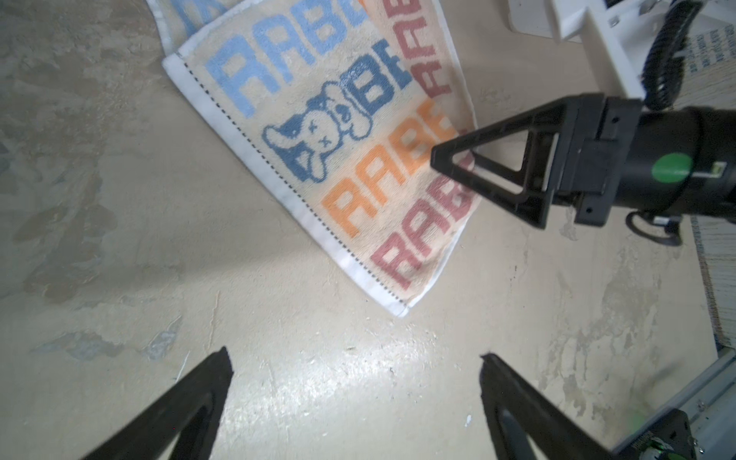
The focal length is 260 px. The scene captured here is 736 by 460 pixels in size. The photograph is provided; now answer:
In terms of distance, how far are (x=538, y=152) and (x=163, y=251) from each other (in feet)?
0.81

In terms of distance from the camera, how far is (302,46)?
0.22 meters

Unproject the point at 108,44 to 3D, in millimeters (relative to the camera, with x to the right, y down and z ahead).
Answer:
(-169, -114, 175)

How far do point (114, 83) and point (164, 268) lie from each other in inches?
4.82

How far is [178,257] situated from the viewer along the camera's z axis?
6.97 inches

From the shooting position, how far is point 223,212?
0.621 feet

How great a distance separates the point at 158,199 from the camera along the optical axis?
0.18 meters

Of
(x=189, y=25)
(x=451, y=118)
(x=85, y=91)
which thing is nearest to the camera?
(x=85, y=91)

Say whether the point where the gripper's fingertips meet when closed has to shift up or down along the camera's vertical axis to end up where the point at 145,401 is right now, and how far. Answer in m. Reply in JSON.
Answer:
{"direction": "down", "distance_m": 0.055}

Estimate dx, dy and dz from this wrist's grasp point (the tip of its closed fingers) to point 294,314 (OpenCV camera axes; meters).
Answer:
(-0.047, 0.015, 0.105)

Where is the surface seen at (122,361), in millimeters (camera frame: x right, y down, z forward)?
(-146, 81, 161)

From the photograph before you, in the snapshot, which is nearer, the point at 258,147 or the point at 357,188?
the point at 258,147

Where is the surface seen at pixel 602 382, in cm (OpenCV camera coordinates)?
(30.2, 18.1, 31.3)

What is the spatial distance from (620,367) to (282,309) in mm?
428

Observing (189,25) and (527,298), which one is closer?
(189,25)

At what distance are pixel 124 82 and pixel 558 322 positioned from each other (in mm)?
457

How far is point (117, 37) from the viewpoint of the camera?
17.8 cm

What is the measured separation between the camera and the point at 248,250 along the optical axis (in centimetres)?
19.2

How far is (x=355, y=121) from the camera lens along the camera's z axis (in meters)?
0.23

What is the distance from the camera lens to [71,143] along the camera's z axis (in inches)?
6.43

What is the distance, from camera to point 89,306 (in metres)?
0.16

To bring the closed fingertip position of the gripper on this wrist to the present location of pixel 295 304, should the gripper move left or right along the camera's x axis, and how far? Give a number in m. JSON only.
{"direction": "left", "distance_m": 0.046}

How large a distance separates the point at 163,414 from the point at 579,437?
0.10 metres

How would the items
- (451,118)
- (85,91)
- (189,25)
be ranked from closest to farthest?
(85,91), (189,25), (451,118)

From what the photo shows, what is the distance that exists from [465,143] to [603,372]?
347 millimetres

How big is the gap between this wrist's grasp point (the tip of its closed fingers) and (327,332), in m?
0.12

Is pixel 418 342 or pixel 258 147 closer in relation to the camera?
pixel 258 147
